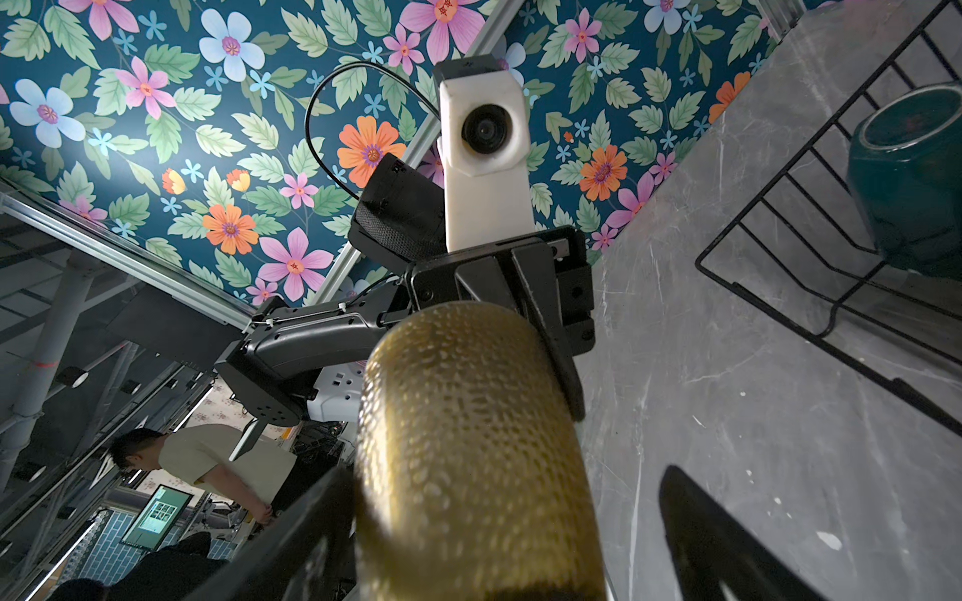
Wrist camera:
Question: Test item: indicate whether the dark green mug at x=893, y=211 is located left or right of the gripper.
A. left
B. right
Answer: B. right

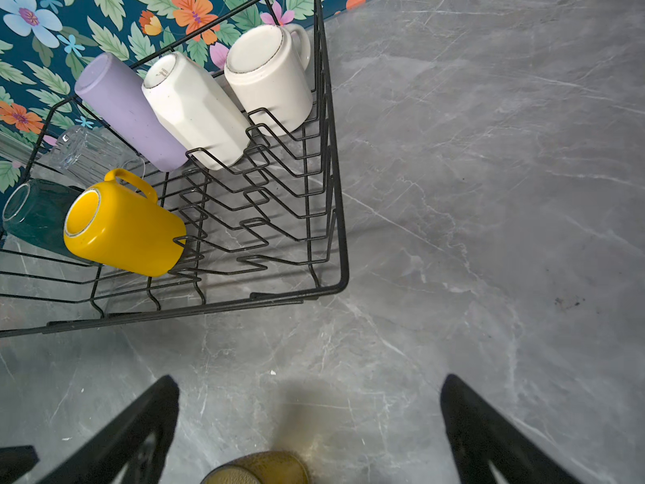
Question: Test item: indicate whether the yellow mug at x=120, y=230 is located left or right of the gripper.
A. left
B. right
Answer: A. left

